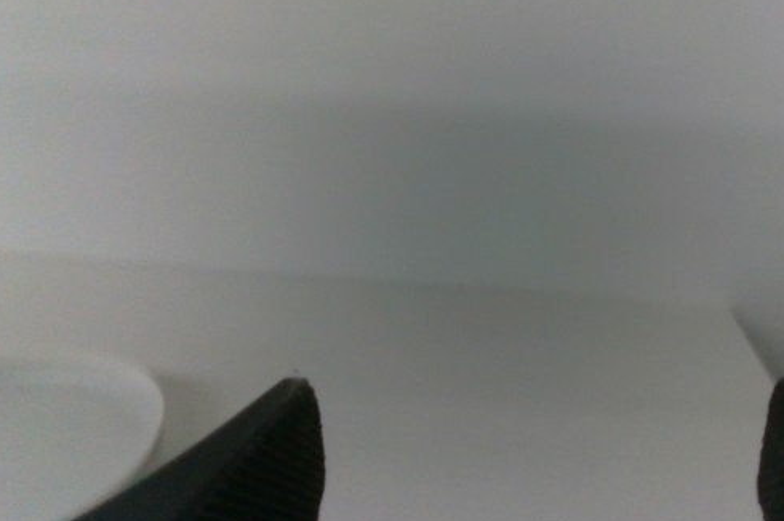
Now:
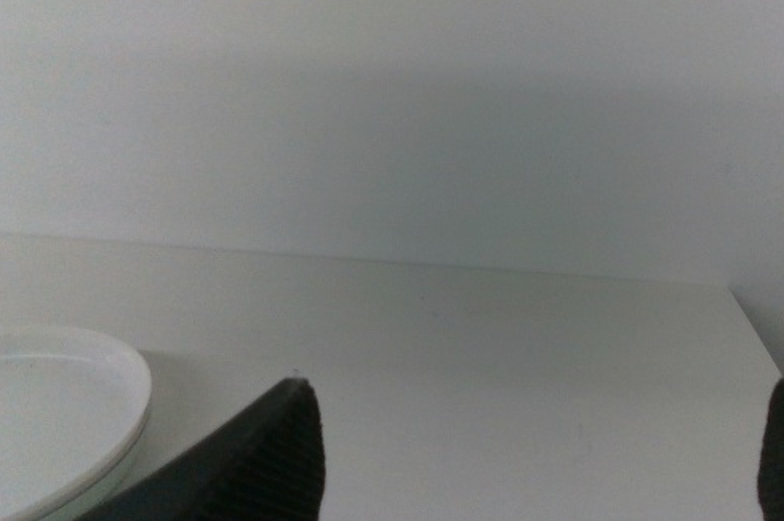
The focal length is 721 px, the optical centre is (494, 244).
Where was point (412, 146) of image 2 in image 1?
[416, 170]
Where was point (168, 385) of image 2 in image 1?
[179, 409]
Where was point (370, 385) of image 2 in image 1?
[376, 408]
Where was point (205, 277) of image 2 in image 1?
[213, 300]
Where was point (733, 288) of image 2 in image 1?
[734, 307]
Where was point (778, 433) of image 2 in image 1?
on the gripper
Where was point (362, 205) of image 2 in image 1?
[367, 228]
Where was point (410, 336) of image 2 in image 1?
[415, 358]
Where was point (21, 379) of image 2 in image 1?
[35, 403]
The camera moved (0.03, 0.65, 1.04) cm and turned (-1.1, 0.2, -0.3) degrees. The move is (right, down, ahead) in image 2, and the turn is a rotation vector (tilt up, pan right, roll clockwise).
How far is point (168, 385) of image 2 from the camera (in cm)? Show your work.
Match in image 1: (179, 409)
Lens distortion: small
Corrected for the turn = (179, 409) rotated by (1.1, -0.2, 0.3) degrees = (176, 393)
Disparity in x = 176 - 168 = 8 px, too small to triangulate
Depth by eye ≈ 45.8 cm
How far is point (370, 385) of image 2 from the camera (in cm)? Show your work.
Match in image 1: (376, 408)
Lens distortion: small
Corrected for the turn = (376, 408) rotated by (1.1, -0.2, 0.3) degrees = (373, 393)
Disparity in y = 393 - 385 = 8 px, too small to triangulate
Depth by eye ≈ 47.8 cm
